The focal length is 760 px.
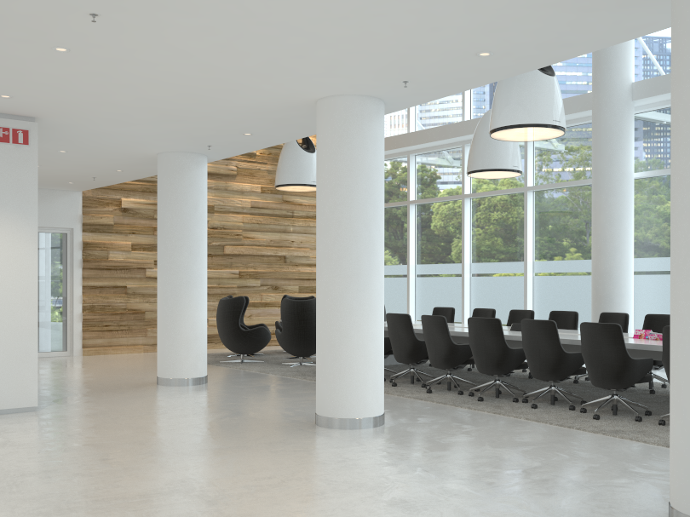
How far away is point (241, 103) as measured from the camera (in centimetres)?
744

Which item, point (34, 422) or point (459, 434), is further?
point (34, 422)

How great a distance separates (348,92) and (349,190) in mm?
889

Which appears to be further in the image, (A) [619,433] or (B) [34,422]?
(B) [34,422]

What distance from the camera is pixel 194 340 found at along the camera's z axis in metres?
10.1

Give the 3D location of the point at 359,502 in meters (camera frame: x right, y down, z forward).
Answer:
(0.09, 1.50, 4.58)

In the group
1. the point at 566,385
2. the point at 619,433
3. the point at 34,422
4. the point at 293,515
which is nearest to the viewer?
the point at 293,515

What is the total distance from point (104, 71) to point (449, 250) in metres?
10.5

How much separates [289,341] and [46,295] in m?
5.04

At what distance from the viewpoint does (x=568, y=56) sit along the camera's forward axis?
5820 millimetres

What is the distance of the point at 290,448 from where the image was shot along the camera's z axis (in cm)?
615

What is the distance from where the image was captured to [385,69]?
20.4ft

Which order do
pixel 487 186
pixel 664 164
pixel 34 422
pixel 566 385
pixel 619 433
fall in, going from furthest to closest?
1. pixel 487 186
2. pixel 664 164
3. pixel 566 385
4. pixel 34 422
5. pixel 619 433

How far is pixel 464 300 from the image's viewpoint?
15.3 m

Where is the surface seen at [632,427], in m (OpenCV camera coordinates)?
(2.68, 1.58, 6.88)

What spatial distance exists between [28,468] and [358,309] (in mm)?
3015

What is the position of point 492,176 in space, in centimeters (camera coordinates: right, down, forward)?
(238, -131, 1211)

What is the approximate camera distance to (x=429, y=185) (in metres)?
16.4

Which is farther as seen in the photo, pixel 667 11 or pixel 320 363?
pixel 320 363

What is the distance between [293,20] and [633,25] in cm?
229

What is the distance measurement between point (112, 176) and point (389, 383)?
5843mm

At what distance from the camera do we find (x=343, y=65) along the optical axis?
20.1 ft

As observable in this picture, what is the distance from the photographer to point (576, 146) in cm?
1348
